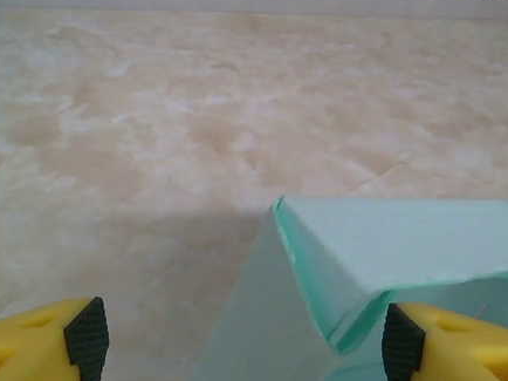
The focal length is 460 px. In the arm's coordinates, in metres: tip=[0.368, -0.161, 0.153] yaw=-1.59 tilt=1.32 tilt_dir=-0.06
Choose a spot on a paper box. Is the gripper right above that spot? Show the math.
Paper box: pixel (292, 361)
Spot straight below the gripper: below the image
Error right in the image ≈ 0.013 m
Error up in the image ≈ 0.001 m
Image right, in the arm's axes = (cos(yaw), sin(yaw)) = (cos(-1.59), sin(-1.59)) = (-0.019, -1.000)
Image up, in the arm's axes = (-sin(yaw), cos(yaw)) = (1.000, -0.019)
Move = error right × image right + error up × image up = 0.013 × (-0.019, -1.000) + 0.001 × (1.000, -0.019) = (0.001, -0.013) m
New position = tip + move = (0.368, -0.161) + (0.001, -0.013) = (0.369, -0.174) m
Length of the move = √(0.001² + (-0.013)²) = 0.013 m
Lined up (within 0.02 m)? 0.013 < 0.02, so yes
